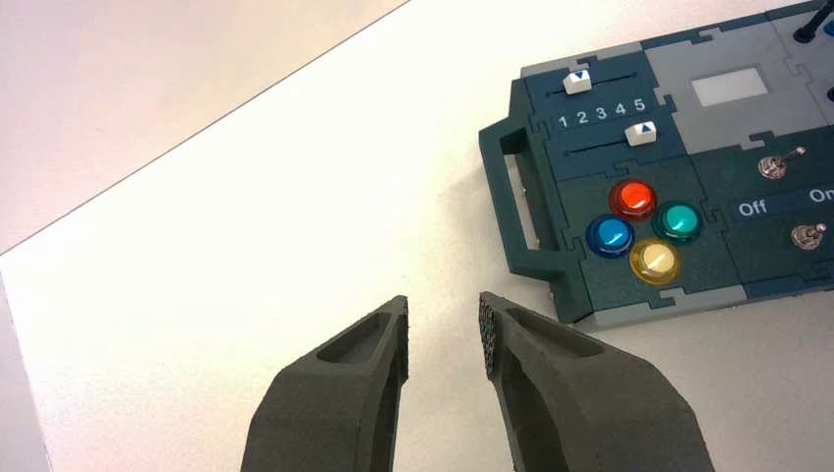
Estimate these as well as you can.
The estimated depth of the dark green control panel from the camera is 311 mm.
